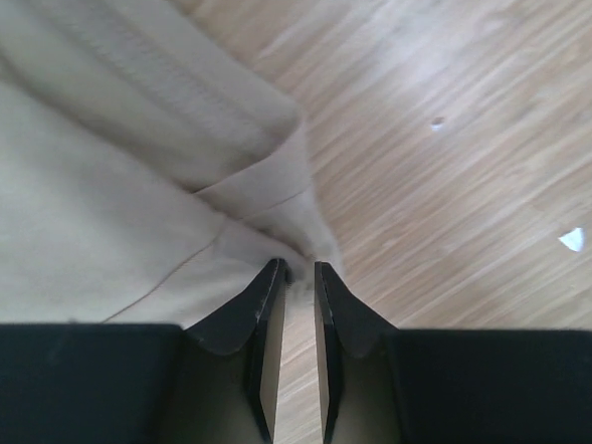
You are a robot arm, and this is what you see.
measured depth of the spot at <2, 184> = 139 millimetres.
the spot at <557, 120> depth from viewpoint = 141 millimetres.
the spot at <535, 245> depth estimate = 170 millimetres.
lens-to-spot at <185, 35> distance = 118 millimetres.
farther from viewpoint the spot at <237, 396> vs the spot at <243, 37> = The spot at <243, 37>.
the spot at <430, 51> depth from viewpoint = 126 millimetres.
